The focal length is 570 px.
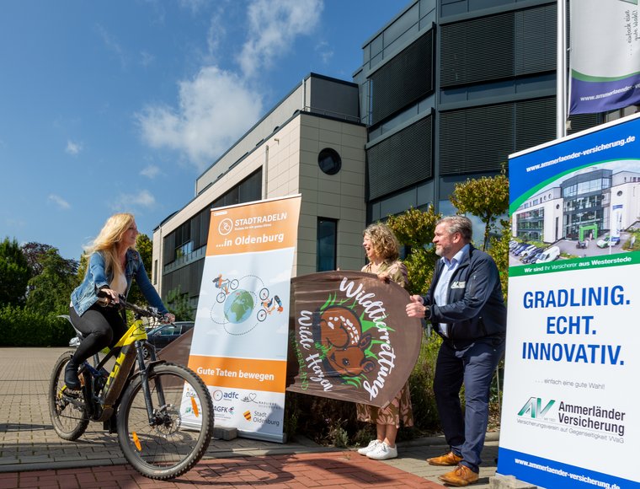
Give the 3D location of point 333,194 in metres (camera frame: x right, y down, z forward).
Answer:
(0.69, -2.65, 30.28)

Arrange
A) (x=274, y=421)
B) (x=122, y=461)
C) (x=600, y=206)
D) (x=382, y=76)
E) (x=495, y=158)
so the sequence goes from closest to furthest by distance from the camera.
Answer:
1. (x=600, y=206)
2. (x=122, y=461)
3. (x=274, y=421)
4. (x=495, y=158)
5. (x=382, y=76)

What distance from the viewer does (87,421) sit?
477 cm

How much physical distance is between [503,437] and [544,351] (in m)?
0.70

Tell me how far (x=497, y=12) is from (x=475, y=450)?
23387 mm

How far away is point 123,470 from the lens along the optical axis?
4047mm

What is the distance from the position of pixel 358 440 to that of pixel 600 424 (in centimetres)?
255

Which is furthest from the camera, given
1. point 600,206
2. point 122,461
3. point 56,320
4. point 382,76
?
point 56,320

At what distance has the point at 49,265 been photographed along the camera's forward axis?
188 ft

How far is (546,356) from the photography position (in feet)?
12.0

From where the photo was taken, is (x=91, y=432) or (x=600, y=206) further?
(x=91, y=432)

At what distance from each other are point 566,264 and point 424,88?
23.3 metres

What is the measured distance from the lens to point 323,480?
4051 mm

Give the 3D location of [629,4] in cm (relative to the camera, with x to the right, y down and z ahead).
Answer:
(348, -270, 645)

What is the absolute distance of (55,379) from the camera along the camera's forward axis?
5234 millimetres

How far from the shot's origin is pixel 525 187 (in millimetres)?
4008

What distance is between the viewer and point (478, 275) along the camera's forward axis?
4230mm

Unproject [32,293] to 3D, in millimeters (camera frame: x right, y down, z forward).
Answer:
(-27535, 4717, 54844)

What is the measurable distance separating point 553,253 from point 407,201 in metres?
23.1

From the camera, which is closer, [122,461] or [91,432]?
[122,461]

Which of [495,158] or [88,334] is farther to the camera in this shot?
[495,158]

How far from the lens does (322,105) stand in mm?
31875

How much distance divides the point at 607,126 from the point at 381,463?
10.1ft
